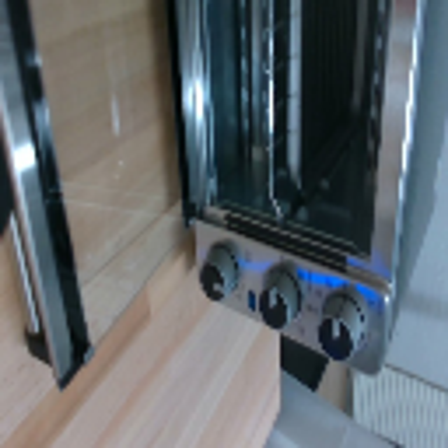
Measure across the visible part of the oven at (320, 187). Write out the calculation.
Physical span: about 20.5 cm
Endpoints: (183, 187), (404, 187)
Apparent span = 404 - 183 = 221 px
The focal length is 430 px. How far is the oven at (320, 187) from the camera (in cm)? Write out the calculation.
Distance = focal length * physical span / apparent span = 430 * 20.5 / 221 = 39.9 cm
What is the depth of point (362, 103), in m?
0.542
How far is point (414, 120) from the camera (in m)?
0.320
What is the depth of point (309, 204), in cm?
42.7
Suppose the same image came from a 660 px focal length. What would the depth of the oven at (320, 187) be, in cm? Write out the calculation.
Distance = focal length * physical span / apparent span = 660 * 20.5 / 221 = 61.2 cm
